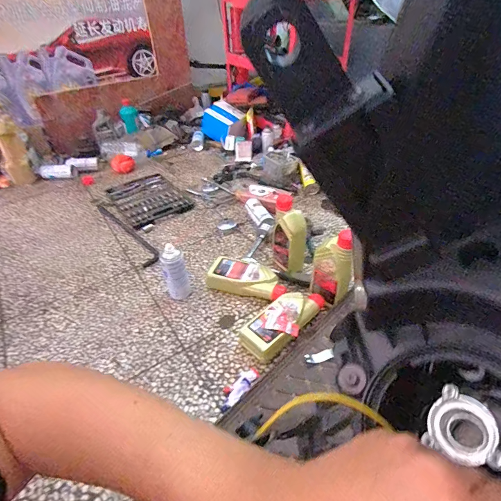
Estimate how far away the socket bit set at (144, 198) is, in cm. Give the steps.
Opposite edges: (106, 190), (193, 206)
Actual size ~ 38.9 cm
Size in pixels = sqrt((193 - 106)**2 + (206 - 190)**2) = 88 px
Focal length ~ 330 px
Depth = focal length * actual size / size in pixels = 330 * 38.9 / 88 = 145.9 cm
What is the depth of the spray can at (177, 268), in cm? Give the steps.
Opposite edges: (167, 243), (183, 300)
Actual size ~ 17.1 cm
Size in pixels = sqrt((183 - 167)**2 + (300 - 243)**2) = 59 px
Depth = focal length * actual size / size in pixels = 330 * 17.1 / 59 = 95.6 cm
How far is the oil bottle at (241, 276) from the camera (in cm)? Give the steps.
Opposite edges: (206, 275), (286, 289)
Actual size ~ 24.7 cm
Size in pixels = sqrt((286 - 206)**2 + (289 - 275)**2) = 81 px
Depth = focal length * actual size / size in pixels = 330 * 24.7 / 81 = 100.6 cm
